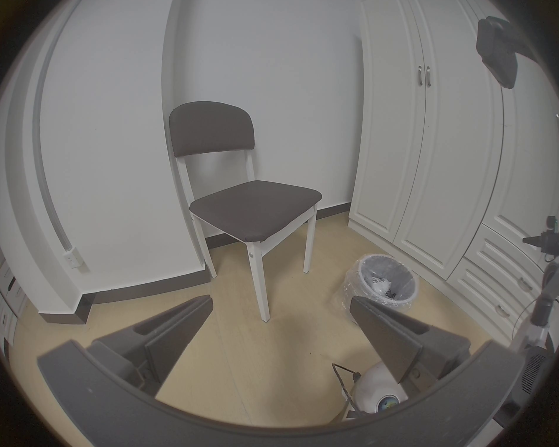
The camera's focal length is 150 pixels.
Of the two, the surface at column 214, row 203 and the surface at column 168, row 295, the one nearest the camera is the surface at column 214, row 203.
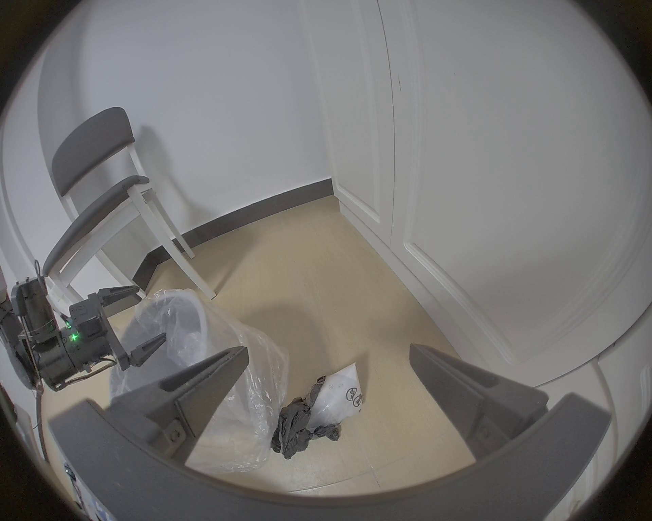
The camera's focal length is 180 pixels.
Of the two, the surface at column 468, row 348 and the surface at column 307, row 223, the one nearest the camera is the surface at column 468, row 348.
